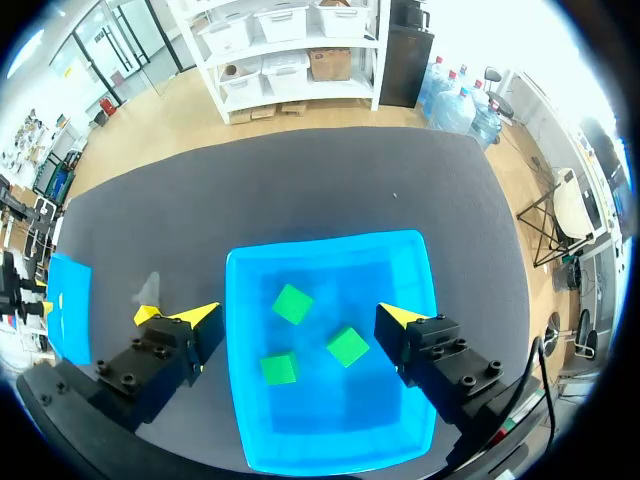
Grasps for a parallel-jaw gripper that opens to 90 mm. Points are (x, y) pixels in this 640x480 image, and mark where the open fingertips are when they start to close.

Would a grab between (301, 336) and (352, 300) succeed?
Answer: No

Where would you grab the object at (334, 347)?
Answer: [[326, 357], [364, 326]]

